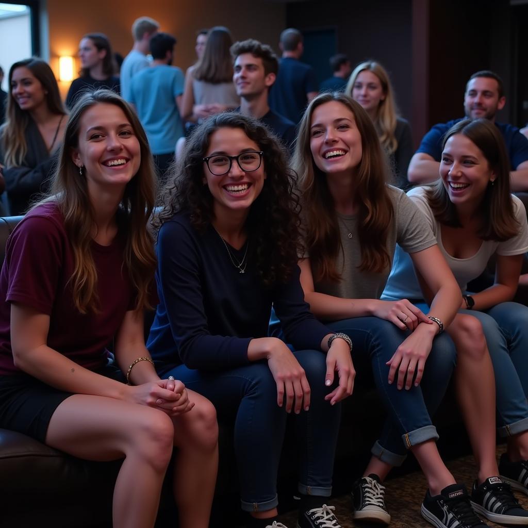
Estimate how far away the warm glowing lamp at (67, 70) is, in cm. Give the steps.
Endpoints: (66, 55), (66, 82)
Physical span ≈ 28.1 cm
Apparent span = 82 - 55 = 27 px
Focal length ≈ 780 px
Distance = focal length * physical span / apparent span = 780 * 28.1 / 27 = 811.8 cm
